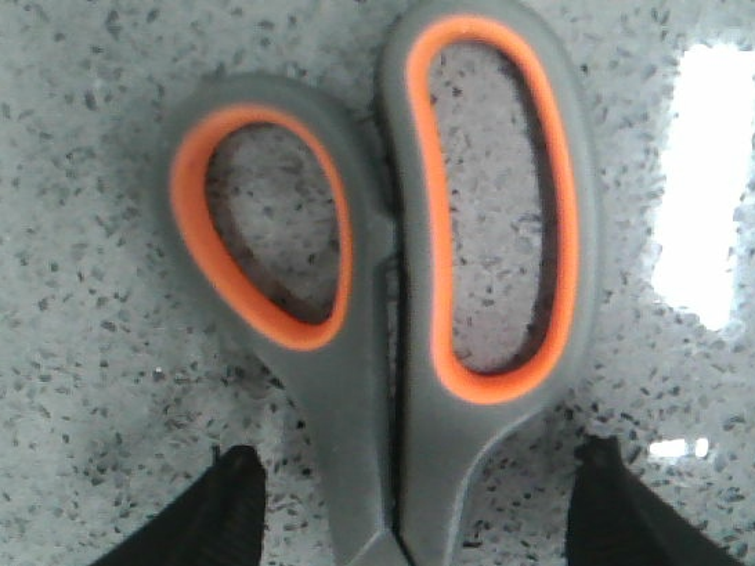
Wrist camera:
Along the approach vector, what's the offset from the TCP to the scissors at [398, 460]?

1.2 cm

